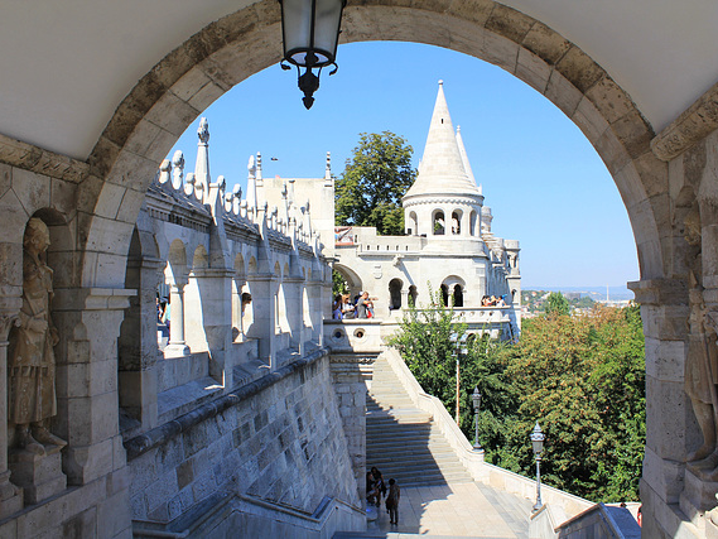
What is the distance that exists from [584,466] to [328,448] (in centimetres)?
1206

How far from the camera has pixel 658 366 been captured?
4.39 m

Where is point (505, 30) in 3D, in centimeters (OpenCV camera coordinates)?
(94, -154, 433)

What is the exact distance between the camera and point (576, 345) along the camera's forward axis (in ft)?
79.8

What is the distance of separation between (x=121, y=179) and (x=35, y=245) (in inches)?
31.6

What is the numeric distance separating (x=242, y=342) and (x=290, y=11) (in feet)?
24.8

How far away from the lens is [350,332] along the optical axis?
17381 mm

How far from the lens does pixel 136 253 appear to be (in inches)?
258

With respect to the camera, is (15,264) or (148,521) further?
(148,521)

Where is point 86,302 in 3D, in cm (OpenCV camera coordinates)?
(-192, 23, 478)

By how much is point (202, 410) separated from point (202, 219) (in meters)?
2.43

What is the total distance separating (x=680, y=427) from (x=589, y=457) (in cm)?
1927

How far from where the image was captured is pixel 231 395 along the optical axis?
880 cm

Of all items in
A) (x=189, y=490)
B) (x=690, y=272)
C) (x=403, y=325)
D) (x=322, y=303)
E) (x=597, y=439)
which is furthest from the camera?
(x=403, y=325)

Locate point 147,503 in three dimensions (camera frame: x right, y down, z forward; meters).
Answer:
(-1.99, 2.19, 6.36)

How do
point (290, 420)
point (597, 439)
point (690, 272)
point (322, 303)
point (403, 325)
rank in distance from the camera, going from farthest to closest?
point (403, 325)
point (597, 439)
point (322, 303)
point (290, 420)
point (690, 272)

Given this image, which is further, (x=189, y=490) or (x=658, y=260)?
(x=189, y=490)

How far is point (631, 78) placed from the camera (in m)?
4.14

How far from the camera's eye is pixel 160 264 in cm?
686

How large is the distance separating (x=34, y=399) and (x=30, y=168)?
150 centimetres

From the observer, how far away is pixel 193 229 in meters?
8.38

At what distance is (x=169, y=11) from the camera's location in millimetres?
4234

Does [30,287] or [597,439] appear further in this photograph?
[597,439]
